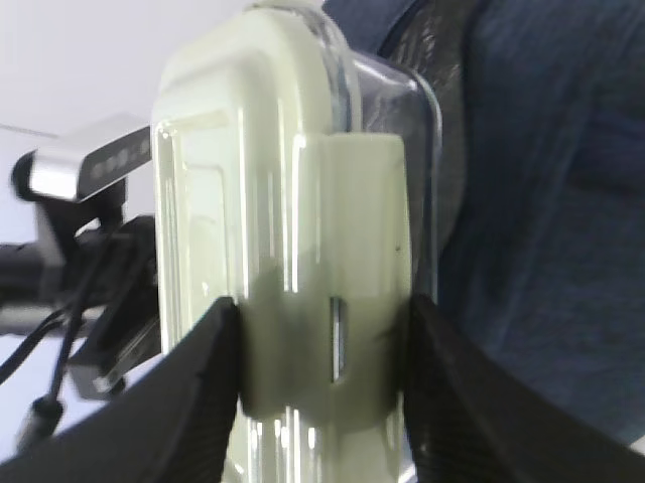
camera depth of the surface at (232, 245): 11 cm
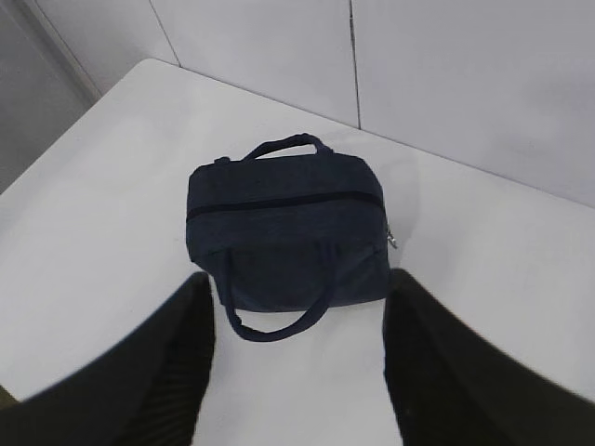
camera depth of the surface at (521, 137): 59 cm
